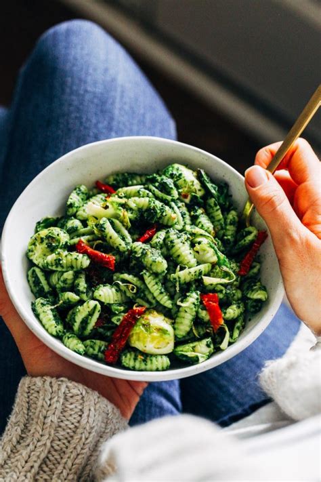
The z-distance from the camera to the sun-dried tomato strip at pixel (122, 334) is 58.1 centimeters.
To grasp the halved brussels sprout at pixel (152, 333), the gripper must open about 3.0 centimeters.
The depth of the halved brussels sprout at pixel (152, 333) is 57.4 centimeters.
